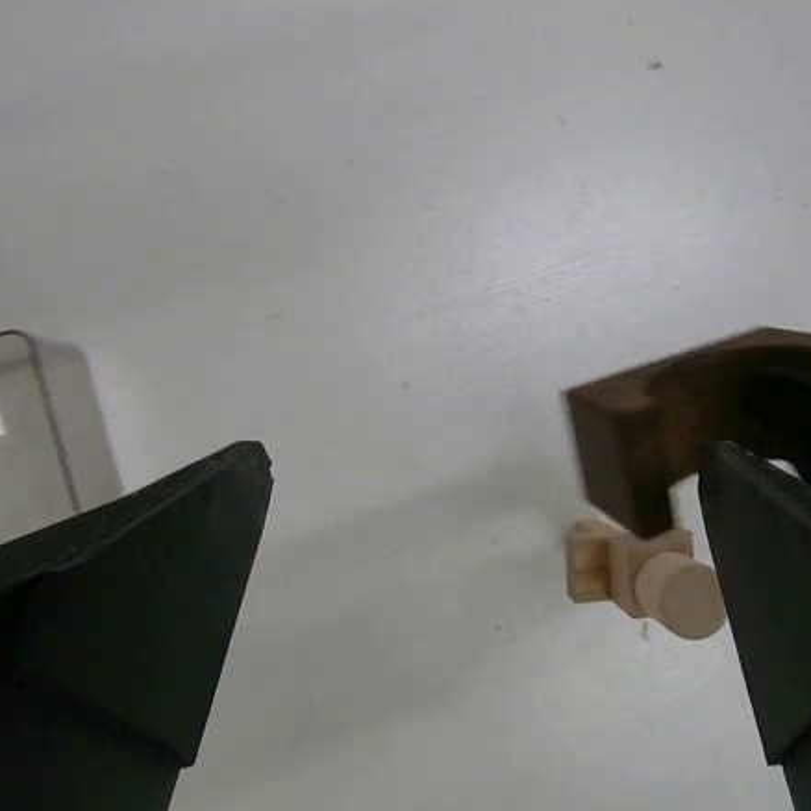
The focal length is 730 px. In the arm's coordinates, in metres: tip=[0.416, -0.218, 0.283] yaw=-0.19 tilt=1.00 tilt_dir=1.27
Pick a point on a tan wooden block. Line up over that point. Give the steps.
Tan wooden block: at (586, 543)
Spot straight below the gripper: (421, 452)
Offset right in the picture ≈ 0.071 m
Offset up in the picture ≈ -0.042 m
Picture right, in the arm's axes = (cos(yaw), sin(yaw)) = (cos(-0.19), sin(-0.19)) = (0.982, -0.189)
Picture up, in the arm's axes = (-sin(yaw), cos(yaw)) = (0.189, 0.982)
Move = offset right × picture right + offset up × picture up = 0.071 × (0.982, -0.189) + (-0.042) × (0.189, 0.982) = (0.062, -0.055) m
Goal = tip + move = (0.416, -0.218) + (0.062, -0.055) = (0.478, -0.273) m
Length of the move = √(0.062² + (-0.055)²) = 0.083 m
Already lined up (within 0.02 m)? 0.083 ≥ 0.02, so no
